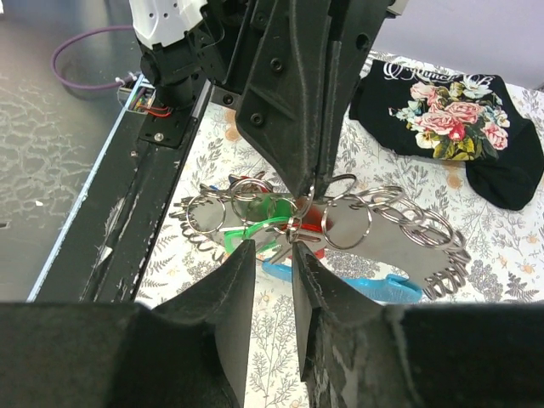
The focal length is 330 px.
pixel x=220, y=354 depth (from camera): 60 millimetres.
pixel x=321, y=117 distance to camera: 137 millimetres.
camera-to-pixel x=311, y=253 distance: 125 millimetres.
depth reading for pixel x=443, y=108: 622 millimetres.
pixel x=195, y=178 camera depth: 543 millimetres.
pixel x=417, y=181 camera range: 589 millimetres.
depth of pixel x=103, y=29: 642 millimetres.
